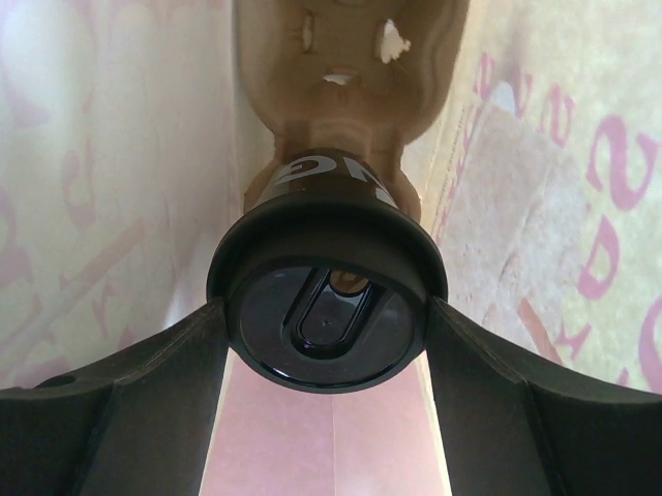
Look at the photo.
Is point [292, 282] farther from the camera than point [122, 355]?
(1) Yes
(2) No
1
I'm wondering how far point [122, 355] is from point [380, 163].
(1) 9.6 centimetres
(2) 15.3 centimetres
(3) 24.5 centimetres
2
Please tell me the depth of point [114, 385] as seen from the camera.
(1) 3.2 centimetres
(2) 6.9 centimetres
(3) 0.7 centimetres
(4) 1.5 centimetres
2
